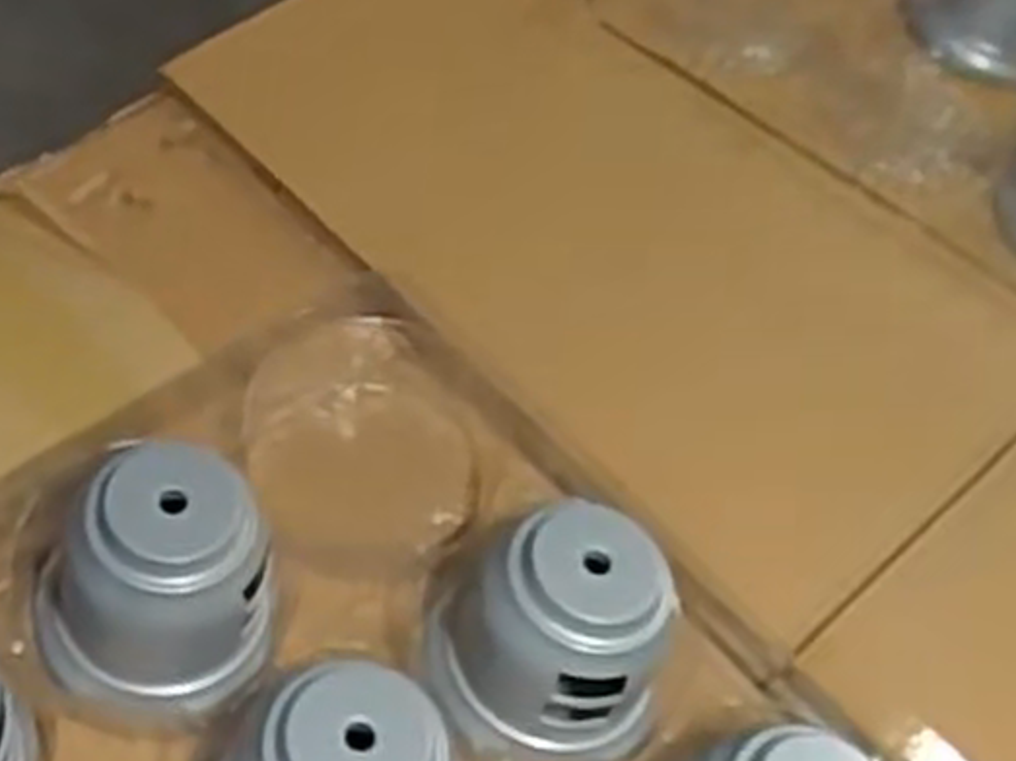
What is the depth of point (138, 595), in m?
0.520
